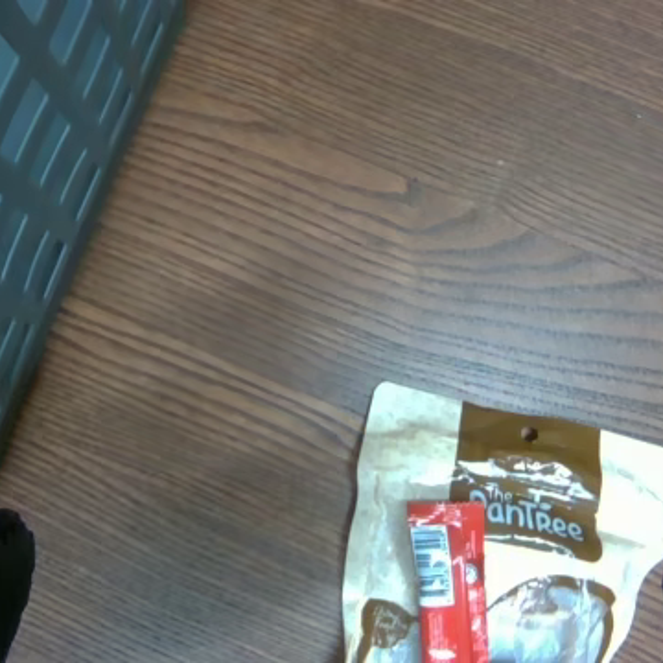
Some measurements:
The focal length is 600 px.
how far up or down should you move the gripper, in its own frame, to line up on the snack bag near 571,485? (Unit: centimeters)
11.3 centimeters down.
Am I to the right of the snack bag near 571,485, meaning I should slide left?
No.
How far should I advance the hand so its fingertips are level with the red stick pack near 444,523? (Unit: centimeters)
Roughly 12.7 centimeters.
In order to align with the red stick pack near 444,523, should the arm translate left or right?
Right.
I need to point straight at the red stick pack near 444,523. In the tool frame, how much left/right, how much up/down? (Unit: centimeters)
4.6 centimeters right and 11.7 centimeters down.
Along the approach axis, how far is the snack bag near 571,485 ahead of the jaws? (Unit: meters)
Roughly 0.147 meters.
